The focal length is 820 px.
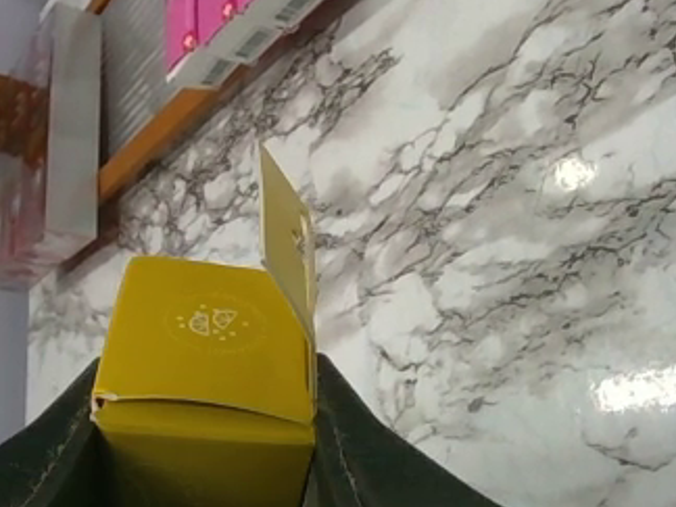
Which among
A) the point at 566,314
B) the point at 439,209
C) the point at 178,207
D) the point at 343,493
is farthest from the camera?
the point at 178,207

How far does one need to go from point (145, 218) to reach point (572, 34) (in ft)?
1.21

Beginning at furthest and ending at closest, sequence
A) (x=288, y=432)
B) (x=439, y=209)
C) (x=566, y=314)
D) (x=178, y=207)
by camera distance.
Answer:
(x=178, y=207) → (x=439, y=209) → (x=566, y=314) → (x=288, y=432)

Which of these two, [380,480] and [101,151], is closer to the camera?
[380,480]

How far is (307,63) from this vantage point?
0.45 meters

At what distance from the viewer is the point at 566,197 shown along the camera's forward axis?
0.30 m

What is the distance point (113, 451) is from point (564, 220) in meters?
0.23

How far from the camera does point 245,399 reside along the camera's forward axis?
4.35 inches

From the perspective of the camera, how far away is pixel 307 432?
109 mm

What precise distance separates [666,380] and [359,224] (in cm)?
16.8

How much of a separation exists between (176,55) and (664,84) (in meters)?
0.26

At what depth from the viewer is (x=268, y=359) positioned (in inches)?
4.63

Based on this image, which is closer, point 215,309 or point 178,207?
point 215,309

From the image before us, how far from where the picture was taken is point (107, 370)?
0.364 ft

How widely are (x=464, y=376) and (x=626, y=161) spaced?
102mm

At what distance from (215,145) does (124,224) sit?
0.14 meters

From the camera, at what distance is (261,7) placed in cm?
39.1

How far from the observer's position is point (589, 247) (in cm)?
29.3

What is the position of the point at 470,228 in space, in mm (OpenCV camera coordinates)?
(52, -10, 337)

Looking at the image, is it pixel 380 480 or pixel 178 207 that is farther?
pixel 178 207

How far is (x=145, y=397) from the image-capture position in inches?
4.25

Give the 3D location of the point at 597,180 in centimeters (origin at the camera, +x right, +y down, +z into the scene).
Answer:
(8.9, -2.5, 29.3)

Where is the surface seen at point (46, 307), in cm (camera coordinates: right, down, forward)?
(-27.5, 5.1, 74.9)
